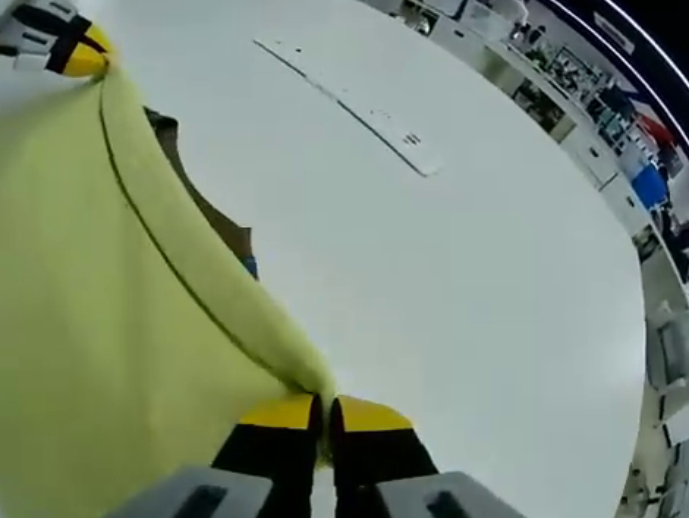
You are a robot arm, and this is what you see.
Is the separation between the strip @ <351, 106> and the camera under 30 in? Answer in JSON.
Answer:
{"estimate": true}
Straight-line distance, the surface at <104, 219> to the strip @ <351, 106>? [inches] Answer in JSON.
Answer:
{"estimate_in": 10.0}
How much extra depth does the surface at <449, 112> have over the surface at <314, 239>? [inches] Answer in JSON.
Answer:
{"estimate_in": 8.0}
What's the distance from my viewpoint to the surface at <334, 191>? [inches] Answer in JSON.
Answer:
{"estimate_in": 8.5}
Say whether the surface at <522, 128> sits closer to the lens than the surface at <271, 256> does. Answer in JSON.
Answer:
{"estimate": false}
Is the surface at <104, 219> or the surface at <119, 28> the nearer one? Answer in JSON.
Answer:
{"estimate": "surface at <104, 219>"}
If you measured straight from the surface at <314, 239> to the surface at <271, 256> with a ruler, what would you get? [inches] Answer in JSON.
Answer:
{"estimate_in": 1.2}
Could you work out the distance between the surface at <119, 28> and the surface at <522, 128>? [inches] Answer in JSON.
Answer:
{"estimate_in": 29.4}
